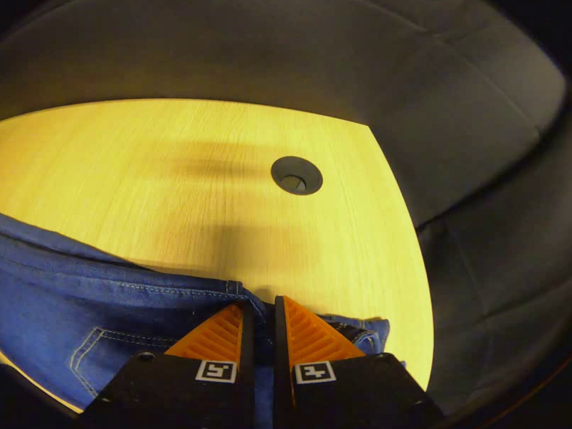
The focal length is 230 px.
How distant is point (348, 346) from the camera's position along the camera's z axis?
0.276 ft

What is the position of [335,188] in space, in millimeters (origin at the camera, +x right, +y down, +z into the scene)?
(51, -30, 230)

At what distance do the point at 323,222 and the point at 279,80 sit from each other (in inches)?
7.85

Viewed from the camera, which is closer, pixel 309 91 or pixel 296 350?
pixel 296 350

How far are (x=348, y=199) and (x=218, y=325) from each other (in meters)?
0.180

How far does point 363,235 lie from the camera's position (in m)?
0.209

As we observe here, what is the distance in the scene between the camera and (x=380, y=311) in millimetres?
171

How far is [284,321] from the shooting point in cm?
11.0

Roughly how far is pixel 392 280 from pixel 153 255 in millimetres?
207

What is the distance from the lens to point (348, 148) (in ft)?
0.909

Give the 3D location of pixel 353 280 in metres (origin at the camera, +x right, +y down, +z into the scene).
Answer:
(0.059, 0.064, 0.181)

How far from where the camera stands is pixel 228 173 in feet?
0.661

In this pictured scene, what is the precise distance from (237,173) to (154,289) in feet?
0.445

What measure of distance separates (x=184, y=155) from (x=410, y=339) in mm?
300

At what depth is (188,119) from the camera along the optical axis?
0.227 meters

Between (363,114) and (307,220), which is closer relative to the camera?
(307,220)

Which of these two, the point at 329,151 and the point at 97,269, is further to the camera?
the point at 329,151

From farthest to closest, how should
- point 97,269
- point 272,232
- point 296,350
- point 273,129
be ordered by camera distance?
point 273,129 > point 272,232 > point 97,269 > point 296,350

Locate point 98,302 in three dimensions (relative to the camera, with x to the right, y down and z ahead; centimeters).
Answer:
(-12.8, 7.3, 10.7)

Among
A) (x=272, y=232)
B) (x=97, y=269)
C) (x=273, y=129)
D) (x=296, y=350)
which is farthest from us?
(x=273, y=129)

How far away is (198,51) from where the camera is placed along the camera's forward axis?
0.572ft

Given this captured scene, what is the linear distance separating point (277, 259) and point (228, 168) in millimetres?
106

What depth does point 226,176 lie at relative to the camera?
199mm
